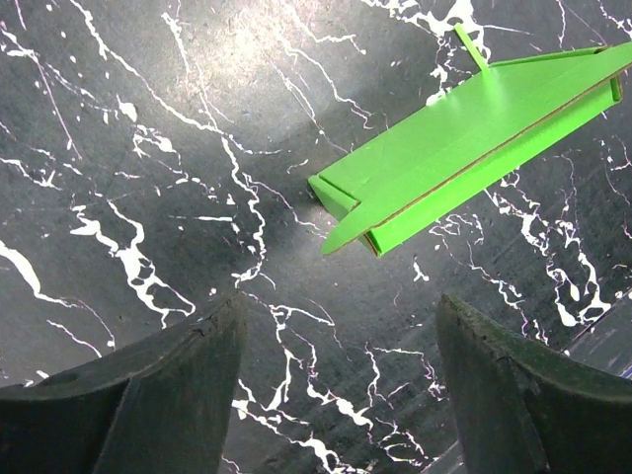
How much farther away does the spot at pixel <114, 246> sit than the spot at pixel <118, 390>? About 16.1 centimetres further away.
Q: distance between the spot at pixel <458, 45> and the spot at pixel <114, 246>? Approximately 21.6 centimetres.
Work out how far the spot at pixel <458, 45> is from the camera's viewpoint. 23.5 centimetres from the camera.
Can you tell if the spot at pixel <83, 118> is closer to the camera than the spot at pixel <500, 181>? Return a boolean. true
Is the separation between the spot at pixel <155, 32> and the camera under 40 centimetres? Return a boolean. true
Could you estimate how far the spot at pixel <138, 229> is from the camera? 22.7 centimetres.
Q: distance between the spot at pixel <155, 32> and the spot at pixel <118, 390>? Close to 19.0 centimetres.
